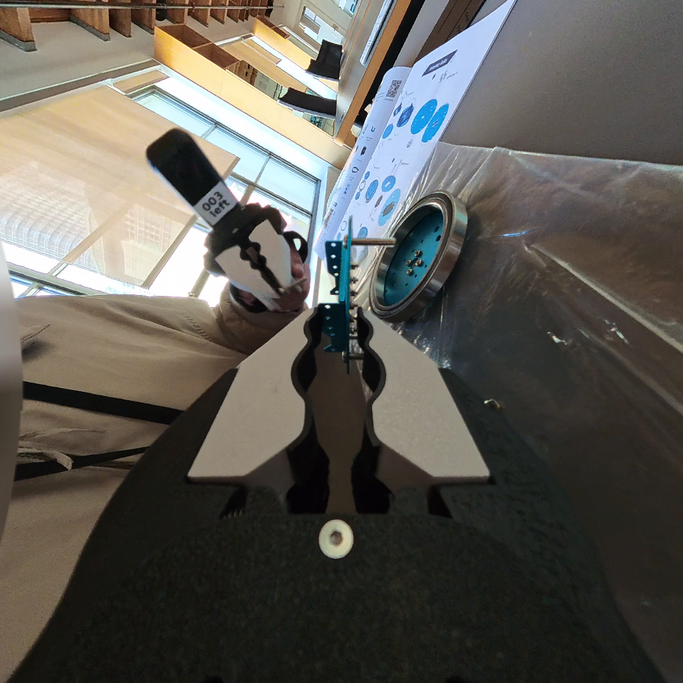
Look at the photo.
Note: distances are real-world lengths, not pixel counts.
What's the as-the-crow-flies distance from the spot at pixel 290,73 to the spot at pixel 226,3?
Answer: The segment joining the spot at pixel 290,73 and the spot at pixel 226,3 has a length of 151.3 centimetres.
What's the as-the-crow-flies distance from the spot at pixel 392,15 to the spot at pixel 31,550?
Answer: The segment joining the spot at pixel 392,15 and the spot at pixel 31,550 has a length of 115.6 centimetres.
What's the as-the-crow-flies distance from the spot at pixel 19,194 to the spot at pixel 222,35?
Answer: The segment joining the spot at pixel 19,194 and the spot at pixel 222,35 has a length of 497.1 centimetres.
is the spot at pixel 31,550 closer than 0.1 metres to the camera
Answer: no
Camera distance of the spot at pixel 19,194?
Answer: The camera sees the spot at pixel 19,194 at a depth of 176.2 centimetres.
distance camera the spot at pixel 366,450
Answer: The spot at pixel 366,450 is at a depth of 19.4 centimetres.
